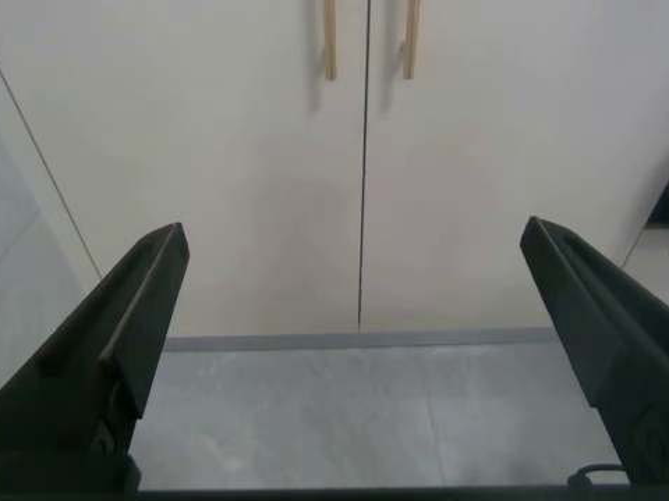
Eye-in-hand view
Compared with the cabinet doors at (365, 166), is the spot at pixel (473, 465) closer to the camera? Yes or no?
No

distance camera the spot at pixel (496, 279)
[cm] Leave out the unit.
71.3

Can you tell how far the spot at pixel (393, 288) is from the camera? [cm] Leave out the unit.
71.7

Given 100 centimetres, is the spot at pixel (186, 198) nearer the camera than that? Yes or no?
Yes

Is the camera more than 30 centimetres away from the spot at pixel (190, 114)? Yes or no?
Yes

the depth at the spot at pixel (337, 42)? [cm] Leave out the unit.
46.0

